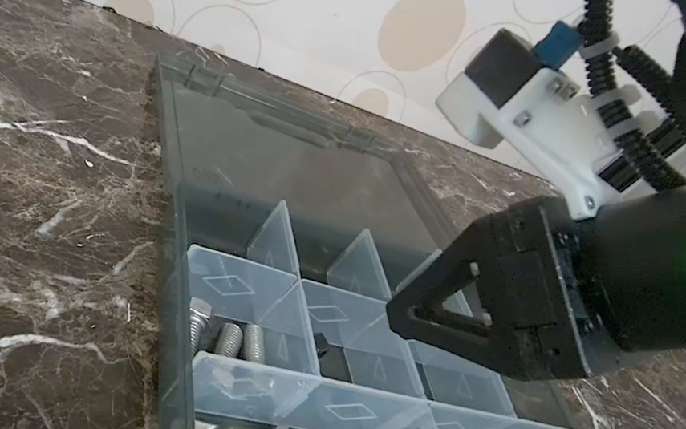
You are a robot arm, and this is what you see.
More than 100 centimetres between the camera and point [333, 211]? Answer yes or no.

no

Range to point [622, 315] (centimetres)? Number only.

24.4

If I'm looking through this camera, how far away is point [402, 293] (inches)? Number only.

12.1

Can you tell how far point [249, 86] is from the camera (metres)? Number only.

0.548

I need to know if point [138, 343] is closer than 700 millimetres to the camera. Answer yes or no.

yes

